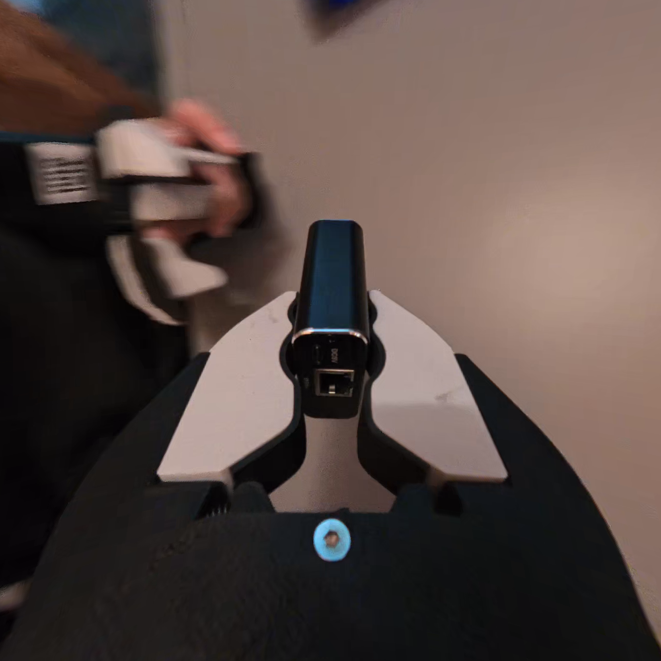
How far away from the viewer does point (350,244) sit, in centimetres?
11.1 centimetres
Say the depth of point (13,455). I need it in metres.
0.272 metres
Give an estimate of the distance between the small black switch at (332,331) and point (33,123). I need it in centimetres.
94.4 centimetres
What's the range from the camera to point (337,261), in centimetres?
10.6 centimetres
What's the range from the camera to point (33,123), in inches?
25.6 inches
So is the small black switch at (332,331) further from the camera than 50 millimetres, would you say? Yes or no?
yes
